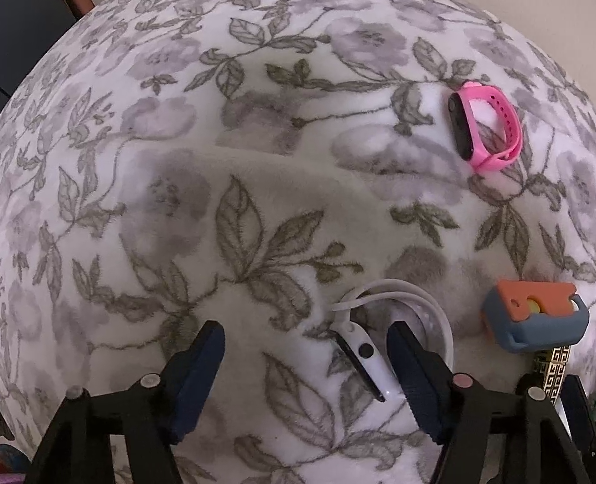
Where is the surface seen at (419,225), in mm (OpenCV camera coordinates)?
(62, -9, 134)

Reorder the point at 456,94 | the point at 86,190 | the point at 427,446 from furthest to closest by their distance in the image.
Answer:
1. the point at 86,190
2. the point at 456,94
3. the point at 427,446

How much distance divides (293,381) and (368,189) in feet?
0.334

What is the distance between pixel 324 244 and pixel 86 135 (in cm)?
21.0

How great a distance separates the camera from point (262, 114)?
6.14 inches

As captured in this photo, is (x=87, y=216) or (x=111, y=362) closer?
(x=111, y=362)

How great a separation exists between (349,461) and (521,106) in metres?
0.271

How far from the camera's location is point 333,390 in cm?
12.0

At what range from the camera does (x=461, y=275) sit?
4.99 inches

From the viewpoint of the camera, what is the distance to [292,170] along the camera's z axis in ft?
0.458

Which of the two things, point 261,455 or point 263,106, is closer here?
point 261,455

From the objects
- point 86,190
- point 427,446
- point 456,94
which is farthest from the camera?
point 86,190

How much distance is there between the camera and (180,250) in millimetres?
139

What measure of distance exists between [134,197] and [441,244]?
0.176m

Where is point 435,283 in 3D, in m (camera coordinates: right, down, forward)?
(0.069, 0.021, 0.127)

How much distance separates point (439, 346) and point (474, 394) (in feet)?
0.182

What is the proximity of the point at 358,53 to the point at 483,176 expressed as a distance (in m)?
0.120

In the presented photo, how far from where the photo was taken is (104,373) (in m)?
0.125

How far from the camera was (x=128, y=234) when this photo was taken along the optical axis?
0.143m

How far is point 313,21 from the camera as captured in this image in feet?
0.581

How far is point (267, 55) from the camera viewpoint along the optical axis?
169 millimetres

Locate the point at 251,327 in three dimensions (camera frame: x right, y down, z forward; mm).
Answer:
(-22, 41, 129)
